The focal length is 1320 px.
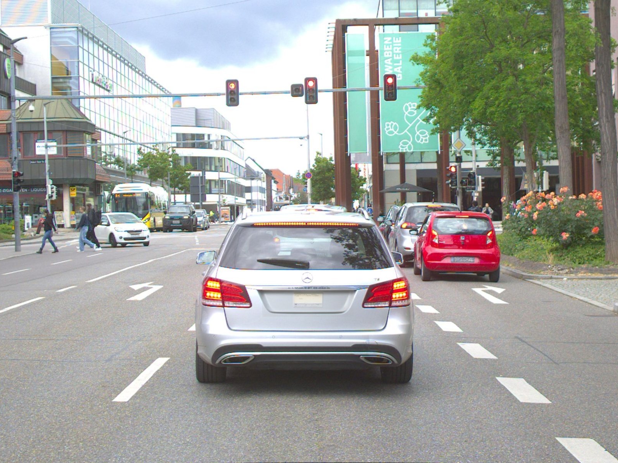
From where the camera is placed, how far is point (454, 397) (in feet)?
34.6

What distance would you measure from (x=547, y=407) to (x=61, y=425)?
365 centimetres

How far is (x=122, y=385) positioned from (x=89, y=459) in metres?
3.19

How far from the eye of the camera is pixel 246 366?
10452mm

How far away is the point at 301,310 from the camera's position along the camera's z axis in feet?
33.4

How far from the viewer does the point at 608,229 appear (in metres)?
30.4

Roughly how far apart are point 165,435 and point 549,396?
3.48m

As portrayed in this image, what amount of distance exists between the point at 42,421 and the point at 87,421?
32 centimetres

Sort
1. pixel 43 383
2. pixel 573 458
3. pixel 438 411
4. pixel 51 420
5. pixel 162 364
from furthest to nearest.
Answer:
1. pixel 162 364
2. pixel 43 383
3. pixel 438 411
4. pixel 51 420
5. pixel 573 458

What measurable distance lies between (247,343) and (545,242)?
2588 centimetres

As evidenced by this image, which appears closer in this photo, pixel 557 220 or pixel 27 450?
pixel 27 450

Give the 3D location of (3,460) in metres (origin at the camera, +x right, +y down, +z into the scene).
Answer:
(-1.81, 1.35, 7.87)

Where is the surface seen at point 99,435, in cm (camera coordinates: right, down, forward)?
(-138, 134, 875)

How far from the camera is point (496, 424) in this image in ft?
30.1

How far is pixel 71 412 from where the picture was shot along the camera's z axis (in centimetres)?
964

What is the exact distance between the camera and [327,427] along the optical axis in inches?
361

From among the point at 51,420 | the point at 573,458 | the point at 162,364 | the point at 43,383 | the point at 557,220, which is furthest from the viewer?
the point at 557,220

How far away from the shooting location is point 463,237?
88.8 feet

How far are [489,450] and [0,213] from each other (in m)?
73.2

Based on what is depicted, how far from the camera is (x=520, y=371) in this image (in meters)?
12.3

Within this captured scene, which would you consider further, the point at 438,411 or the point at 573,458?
the point at 438,411

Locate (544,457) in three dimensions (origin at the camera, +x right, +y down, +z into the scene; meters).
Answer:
(1.43, 1.37, 8.06)

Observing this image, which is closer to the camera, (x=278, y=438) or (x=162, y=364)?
(x=278, y=438)
